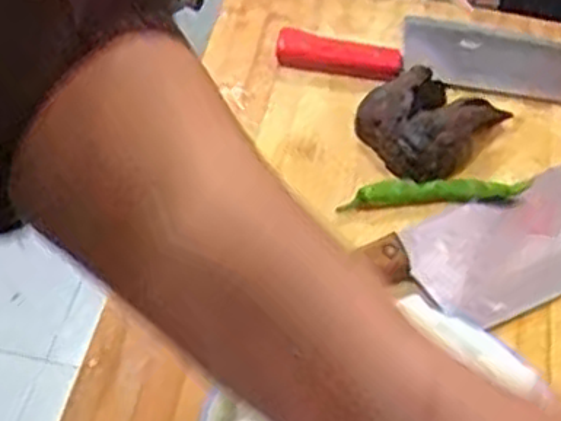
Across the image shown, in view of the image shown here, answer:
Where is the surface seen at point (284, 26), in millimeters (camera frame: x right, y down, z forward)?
(4, -145, 757)

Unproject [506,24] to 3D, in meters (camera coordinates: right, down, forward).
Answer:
(0.188, -0.154, 0.788)

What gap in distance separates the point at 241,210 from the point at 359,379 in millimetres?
65

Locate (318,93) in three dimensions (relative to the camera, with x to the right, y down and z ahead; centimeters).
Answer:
(3.0, -9.0, 73.9)

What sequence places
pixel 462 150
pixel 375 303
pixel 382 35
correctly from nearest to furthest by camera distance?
pixel 375 303
pixel 462 150
pixel 382 35

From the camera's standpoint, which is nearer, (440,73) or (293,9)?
(440,73)

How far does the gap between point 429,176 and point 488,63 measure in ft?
0.481

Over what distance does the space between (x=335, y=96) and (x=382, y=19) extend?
8.8cm

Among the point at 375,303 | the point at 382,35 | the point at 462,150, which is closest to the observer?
the point at 375,303

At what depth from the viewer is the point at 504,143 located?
688 millimetres

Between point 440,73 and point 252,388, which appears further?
point 440,73

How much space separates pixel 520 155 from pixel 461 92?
0.070 metres

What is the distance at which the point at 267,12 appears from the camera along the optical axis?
0.786m

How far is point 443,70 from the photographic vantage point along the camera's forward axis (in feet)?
2.337

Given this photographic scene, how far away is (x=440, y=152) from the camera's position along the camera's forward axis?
0.672 metres

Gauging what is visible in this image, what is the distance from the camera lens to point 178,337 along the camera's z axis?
0.878 ft

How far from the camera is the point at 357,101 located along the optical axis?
72.4 centimetres

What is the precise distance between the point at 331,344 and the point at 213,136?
87 mm

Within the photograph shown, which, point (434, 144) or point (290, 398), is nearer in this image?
point (290, 398)

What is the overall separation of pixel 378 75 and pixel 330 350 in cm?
53.9

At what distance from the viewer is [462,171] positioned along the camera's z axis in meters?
0.657

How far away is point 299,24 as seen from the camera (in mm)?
776

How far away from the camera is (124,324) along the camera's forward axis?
1.778 ft
